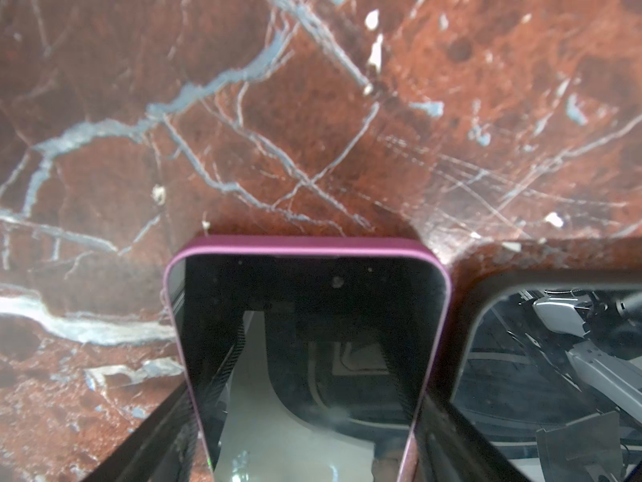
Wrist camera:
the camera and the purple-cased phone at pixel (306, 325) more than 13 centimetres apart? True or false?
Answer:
False.
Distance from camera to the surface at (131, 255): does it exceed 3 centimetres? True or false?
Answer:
True.
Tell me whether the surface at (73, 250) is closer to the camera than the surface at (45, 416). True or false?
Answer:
True.
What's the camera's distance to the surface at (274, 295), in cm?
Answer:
7.2 centimetres.
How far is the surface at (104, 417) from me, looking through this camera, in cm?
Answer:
9.9 centimetres.
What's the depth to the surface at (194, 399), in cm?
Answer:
8.5 centimetres.
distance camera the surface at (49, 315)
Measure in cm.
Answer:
8.0 centimetres.
